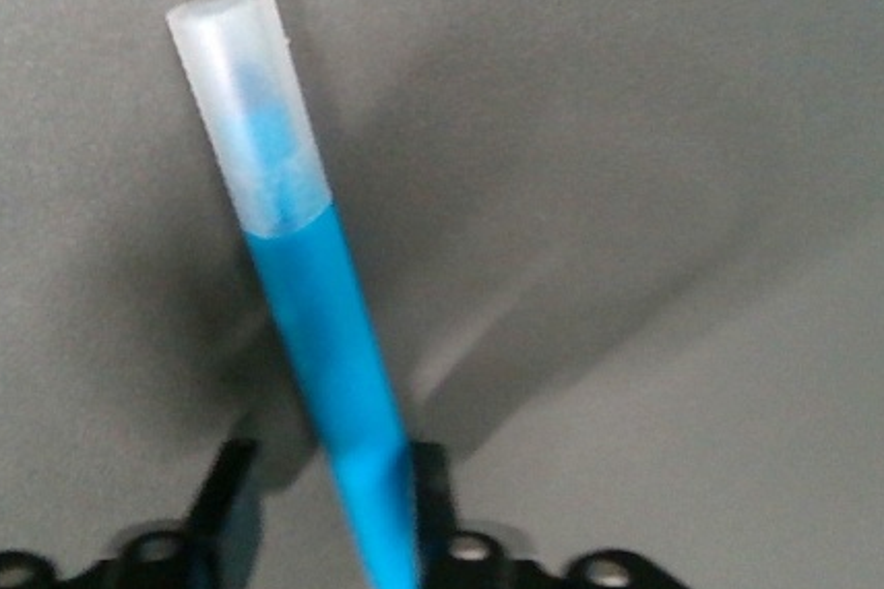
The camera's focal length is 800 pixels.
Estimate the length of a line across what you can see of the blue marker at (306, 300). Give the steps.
Real span ≈ 1.5 cm
Opposite edges: (273, 312), (358, 284)
Span in pixels = √((358 - 273)² + (312 - 284)²) = 89 px
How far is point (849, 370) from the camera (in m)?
0.19
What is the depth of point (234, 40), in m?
0.11
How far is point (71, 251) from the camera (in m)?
0.13
